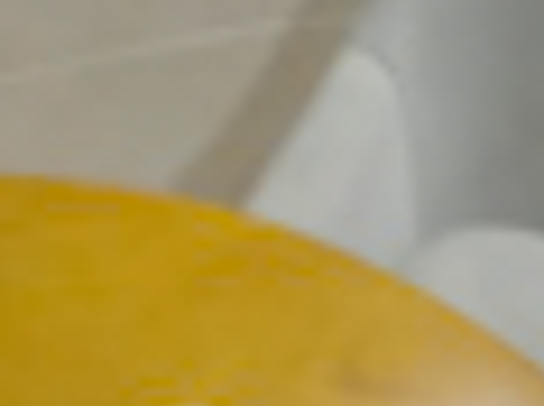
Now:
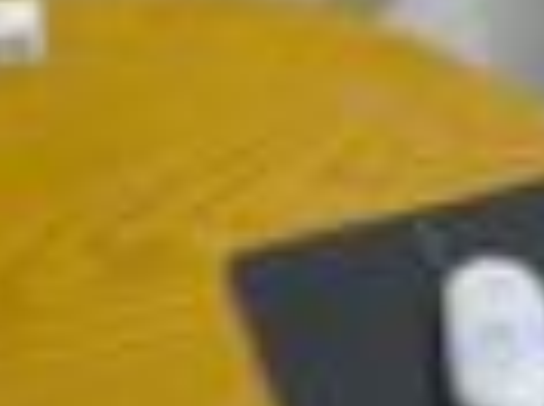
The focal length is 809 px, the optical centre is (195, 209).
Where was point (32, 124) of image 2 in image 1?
out of view
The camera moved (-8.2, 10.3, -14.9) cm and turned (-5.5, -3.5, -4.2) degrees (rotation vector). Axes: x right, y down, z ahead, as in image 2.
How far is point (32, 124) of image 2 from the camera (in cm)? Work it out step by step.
Match in image 1: out of view, so can't triangulate
Estimated depth ~ 51.7 cm
